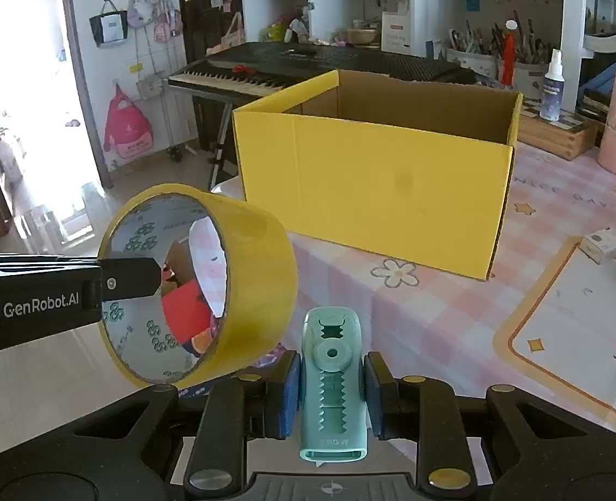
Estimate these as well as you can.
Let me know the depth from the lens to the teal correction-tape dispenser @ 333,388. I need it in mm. That's 117 mm.
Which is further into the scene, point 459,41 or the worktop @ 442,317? Point 459,41 sits farther back.
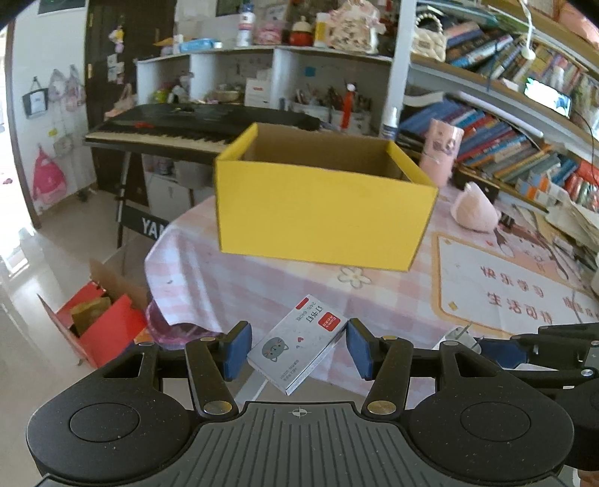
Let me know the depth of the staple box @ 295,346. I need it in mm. That's 134 mm.
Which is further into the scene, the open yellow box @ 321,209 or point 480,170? Point 480,170 sits farther back.
